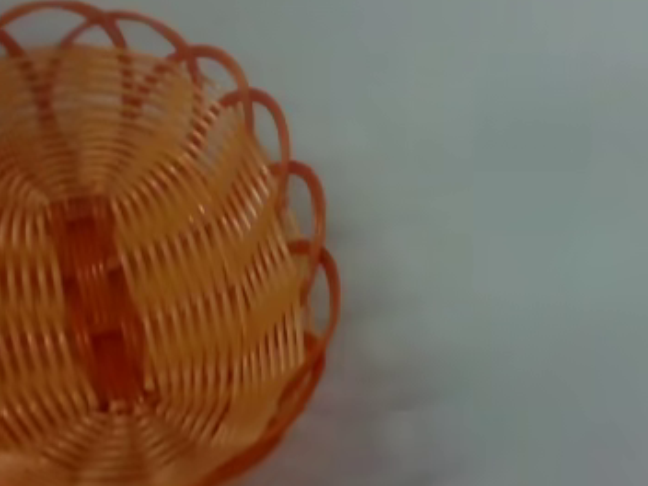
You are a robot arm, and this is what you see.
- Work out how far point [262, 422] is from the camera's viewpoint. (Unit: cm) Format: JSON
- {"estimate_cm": 27.6}
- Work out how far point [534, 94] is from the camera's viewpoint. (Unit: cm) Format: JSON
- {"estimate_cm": 39.9}
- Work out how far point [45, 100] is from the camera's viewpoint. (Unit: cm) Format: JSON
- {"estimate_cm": 35.6}
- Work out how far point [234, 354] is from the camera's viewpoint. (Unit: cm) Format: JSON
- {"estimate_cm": 31.1}
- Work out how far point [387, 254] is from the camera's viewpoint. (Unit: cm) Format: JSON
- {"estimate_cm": 35.0}
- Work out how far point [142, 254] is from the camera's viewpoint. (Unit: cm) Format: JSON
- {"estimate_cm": 33.5}
